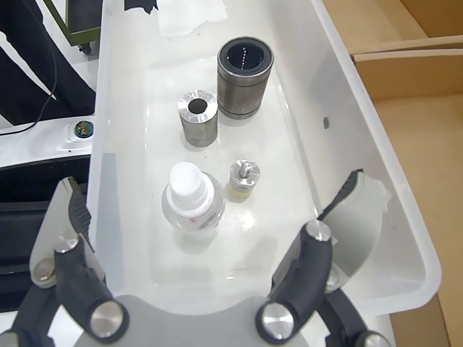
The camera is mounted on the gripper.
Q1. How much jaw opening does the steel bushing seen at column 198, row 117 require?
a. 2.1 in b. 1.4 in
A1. b

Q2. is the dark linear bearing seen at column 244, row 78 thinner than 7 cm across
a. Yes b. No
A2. a

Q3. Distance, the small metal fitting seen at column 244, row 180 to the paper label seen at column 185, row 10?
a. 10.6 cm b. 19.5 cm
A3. b

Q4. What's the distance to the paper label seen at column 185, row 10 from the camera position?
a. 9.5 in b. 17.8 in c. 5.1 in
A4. a

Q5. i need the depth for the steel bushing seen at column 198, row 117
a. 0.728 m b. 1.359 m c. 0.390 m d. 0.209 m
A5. d

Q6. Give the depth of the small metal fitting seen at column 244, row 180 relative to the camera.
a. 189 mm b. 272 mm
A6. a

